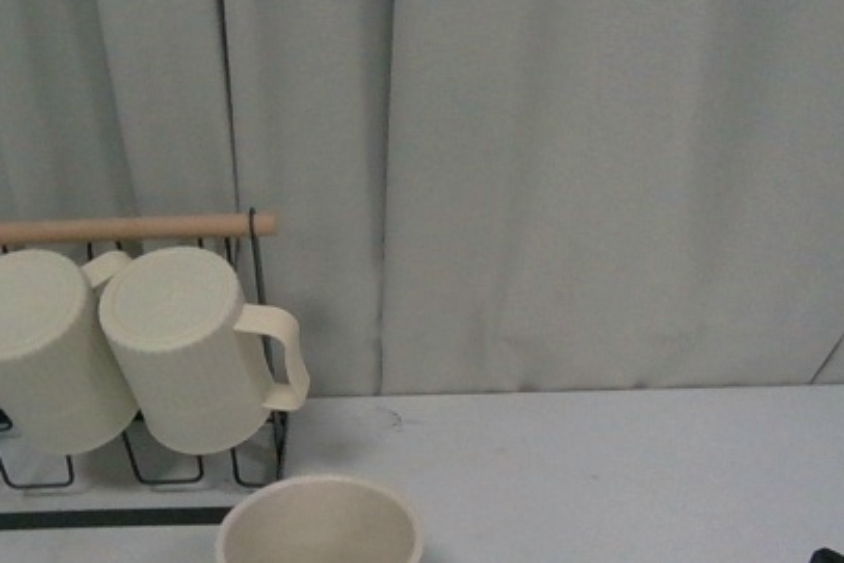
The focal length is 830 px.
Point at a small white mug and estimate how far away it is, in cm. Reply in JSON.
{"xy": [179, 323], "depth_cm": 42.5}
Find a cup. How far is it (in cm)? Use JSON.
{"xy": [319, 555], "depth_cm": 43.2}
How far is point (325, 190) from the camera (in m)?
0.54
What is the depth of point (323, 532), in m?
0.43
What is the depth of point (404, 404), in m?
0.65
